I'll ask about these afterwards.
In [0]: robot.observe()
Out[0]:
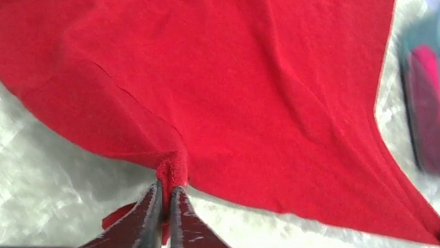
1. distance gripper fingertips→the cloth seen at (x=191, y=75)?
about 10.7 inches
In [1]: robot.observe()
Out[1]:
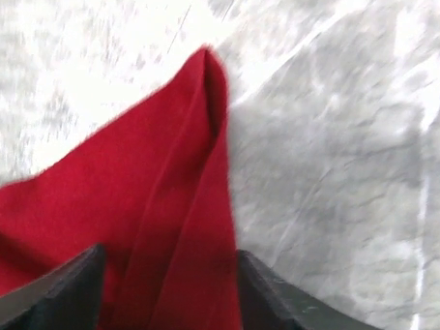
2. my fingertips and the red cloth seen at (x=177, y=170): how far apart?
about 1.3 inches
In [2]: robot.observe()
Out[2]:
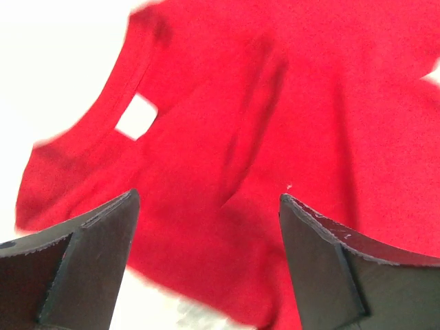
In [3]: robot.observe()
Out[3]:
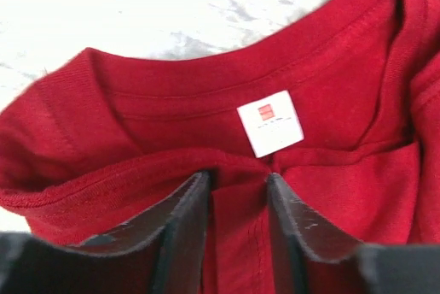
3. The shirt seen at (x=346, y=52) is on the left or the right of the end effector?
right
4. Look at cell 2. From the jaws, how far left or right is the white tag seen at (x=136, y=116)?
left by 2.7 inches
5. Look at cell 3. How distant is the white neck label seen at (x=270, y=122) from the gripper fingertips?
about 1.3 inches
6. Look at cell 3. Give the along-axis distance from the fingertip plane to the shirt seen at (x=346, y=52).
about 2.3 inches
